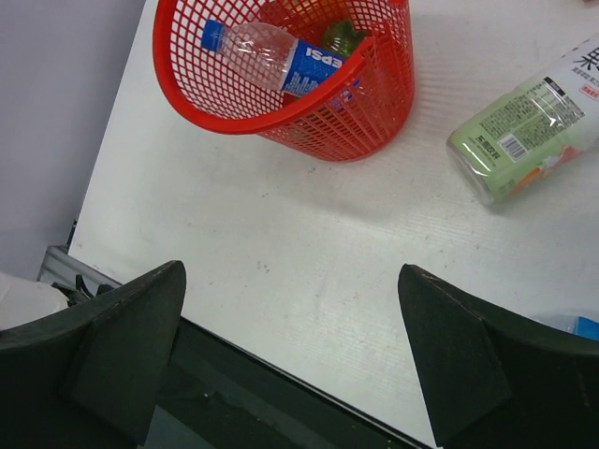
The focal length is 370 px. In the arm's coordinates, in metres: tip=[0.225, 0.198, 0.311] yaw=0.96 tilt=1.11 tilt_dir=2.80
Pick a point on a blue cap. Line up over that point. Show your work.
Blue cap: at (212, 30)
Going straight down, the gripper lands at: (418, 282)
Error right in the picture ≈ -0.161 m
Error up in the picture ≈ 0.252 m
Picture right, in the arm's axes = (cos(yaw), sin(yaw)) = (cos(0.96), sin(0.96)) = (0.574, 0.819)
Picture up, in the arm's axes = (-sin(yaw), cos(yaw)) = (-0.819, 0.574)
Move = error right × picture right + error up × picture up = -0.161 × (0.574, 0.819) + 0.252 × (-0.819, 0.574) = (-0.299, 0.013) m
Goal = tip + move = (0.225, 0.198) + (-0.299, 0.013) = (-0.074, 0.211) m
Length of the move = √((-0.299)² + 0.013²) = 0.299 m
Lined up before the move (within 0.02 m)? 0.299 ≥ 0.02, so no
